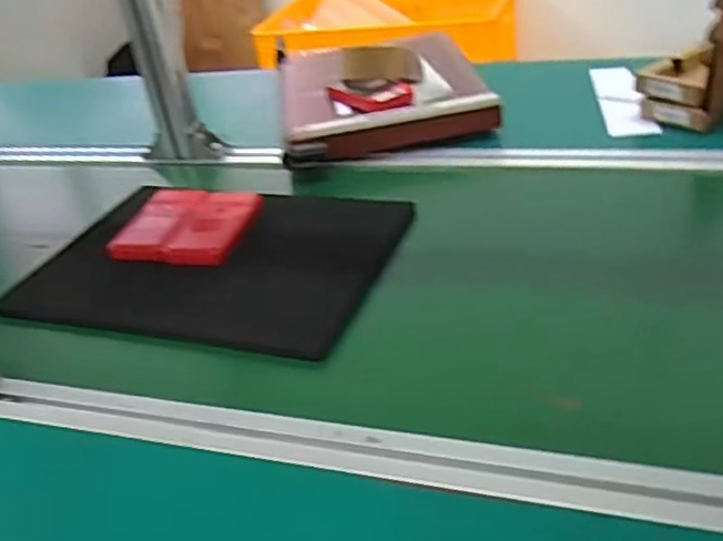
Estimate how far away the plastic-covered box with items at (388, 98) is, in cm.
97.7
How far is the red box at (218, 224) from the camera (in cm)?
75.3
